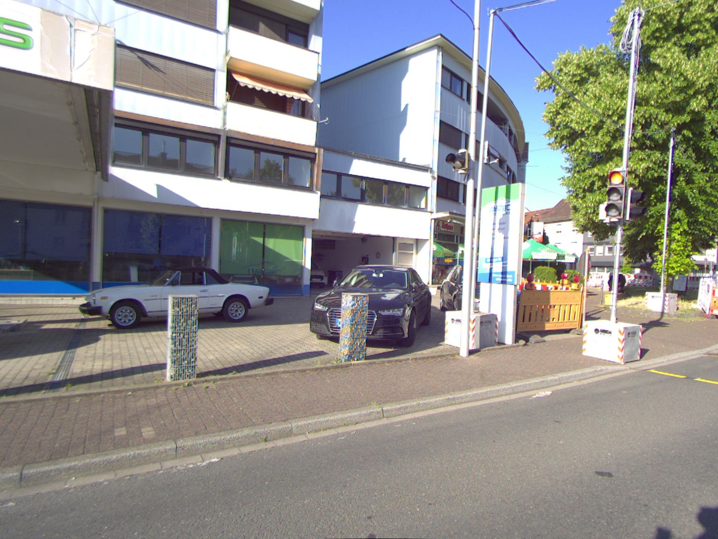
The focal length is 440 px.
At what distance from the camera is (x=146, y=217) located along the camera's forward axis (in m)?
15.6

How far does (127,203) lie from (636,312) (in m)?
17.4

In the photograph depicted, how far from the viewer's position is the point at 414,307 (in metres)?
8.60

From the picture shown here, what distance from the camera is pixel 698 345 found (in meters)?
9.26

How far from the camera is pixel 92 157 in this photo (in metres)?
12.7

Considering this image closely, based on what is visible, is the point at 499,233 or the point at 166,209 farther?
the point at 166,209

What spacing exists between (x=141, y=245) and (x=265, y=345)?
1019 centimetres

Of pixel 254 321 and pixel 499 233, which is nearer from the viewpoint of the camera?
pixel 499 233

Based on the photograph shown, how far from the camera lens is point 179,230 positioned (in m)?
16.1

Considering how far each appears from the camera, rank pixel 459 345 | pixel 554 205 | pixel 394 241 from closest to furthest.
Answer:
1. pixel 459 345
2. pixel 394 241
3. pixel 554 205

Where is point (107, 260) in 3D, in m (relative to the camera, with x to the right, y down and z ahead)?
(-8.28, -0.29, 15.07)

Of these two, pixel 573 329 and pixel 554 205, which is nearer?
pixel 573 329

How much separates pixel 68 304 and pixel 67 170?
3.96m

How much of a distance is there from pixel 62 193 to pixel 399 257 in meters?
13.5

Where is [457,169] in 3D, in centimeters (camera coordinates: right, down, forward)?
(161, -158, 717)

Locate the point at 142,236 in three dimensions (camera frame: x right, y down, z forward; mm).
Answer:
(-7411, -1102, 15543)

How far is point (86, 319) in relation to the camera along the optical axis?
1067 centimetres

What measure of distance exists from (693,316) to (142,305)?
634 inches

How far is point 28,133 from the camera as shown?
33.4 feet

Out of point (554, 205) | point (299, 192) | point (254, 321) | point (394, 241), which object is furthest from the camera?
point (554, 205)

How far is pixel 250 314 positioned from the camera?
11.7 meters

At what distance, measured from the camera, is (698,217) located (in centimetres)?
1587

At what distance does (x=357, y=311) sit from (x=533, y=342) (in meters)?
4.13
